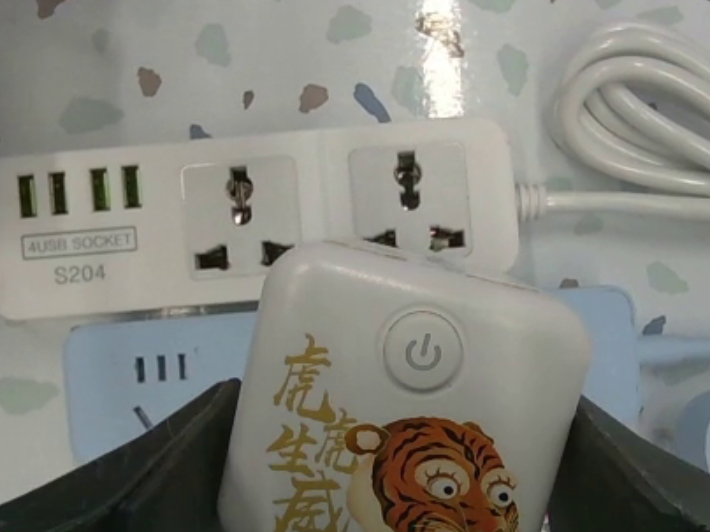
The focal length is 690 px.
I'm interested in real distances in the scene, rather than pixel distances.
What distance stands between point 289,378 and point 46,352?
155 mm

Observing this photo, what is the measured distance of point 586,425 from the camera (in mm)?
112

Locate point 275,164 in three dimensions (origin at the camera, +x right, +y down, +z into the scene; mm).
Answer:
(-23, -29, 206)

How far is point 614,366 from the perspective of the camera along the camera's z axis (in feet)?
0.67

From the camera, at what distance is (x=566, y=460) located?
11.9cm

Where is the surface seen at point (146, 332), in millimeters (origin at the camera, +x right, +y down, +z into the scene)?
(-62, 20, 209)

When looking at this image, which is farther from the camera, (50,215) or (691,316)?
(691,316)

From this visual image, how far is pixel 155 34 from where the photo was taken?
0.24m

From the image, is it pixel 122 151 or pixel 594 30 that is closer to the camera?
pixel 122 151

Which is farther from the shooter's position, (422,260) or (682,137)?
(682,137)

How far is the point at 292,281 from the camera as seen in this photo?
0.11 meters

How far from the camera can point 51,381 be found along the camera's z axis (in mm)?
237

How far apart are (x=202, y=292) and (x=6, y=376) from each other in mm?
86

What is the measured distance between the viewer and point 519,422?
11.1cm

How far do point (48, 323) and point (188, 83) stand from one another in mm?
94

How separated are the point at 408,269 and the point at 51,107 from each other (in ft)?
0.59

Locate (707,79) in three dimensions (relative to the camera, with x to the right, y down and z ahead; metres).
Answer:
(0.105, -0.055, 0.202)

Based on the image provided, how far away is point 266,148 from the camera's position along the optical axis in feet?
0.68

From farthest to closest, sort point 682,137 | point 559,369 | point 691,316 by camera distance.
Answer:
1. point 691,316
2. point 682,137
3. point 559,369

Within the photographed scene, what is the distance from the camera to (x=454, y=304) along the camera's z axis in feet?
0.36

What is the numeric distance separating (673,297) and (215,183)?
156mm

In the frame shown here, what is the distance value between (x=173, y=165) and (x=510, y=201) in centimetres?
9.9

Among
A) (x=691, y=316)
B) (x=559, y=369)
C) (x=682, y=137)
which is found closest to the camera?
(x=559, y=369)
